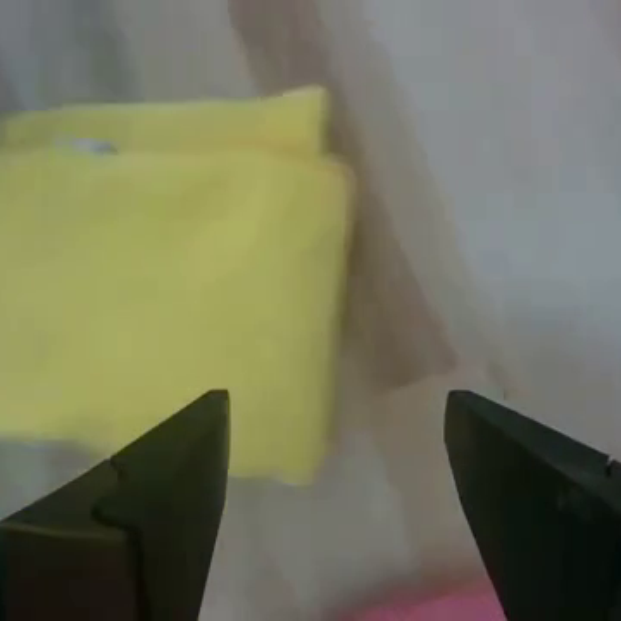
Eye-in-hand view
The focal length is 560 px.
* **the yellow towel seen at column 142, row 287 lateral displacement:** 52 mm to the left
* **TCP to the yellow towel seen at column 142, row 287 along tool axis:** 62 mm
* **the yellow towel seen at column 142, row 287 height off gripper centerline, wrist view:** 5 mm up
